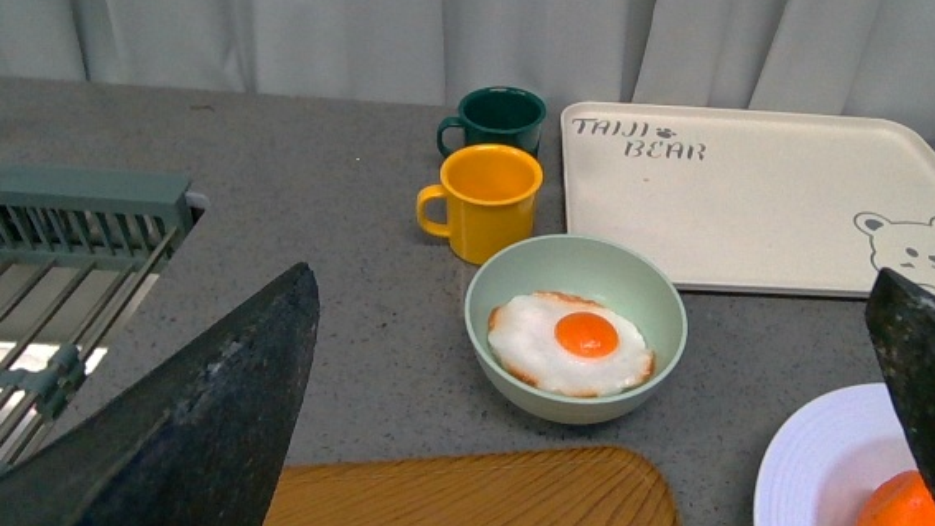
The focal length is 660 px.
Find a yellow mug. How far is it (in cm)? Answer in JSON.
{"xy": [488, 183], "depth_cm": 53.0}
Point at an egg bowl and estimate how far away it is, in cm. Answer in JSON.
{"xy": [584, 266], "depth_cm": 46.1}
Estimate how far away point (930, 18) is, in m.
0.645
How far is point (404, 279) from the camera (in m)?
0.497
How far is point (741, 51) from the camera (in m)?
0.687
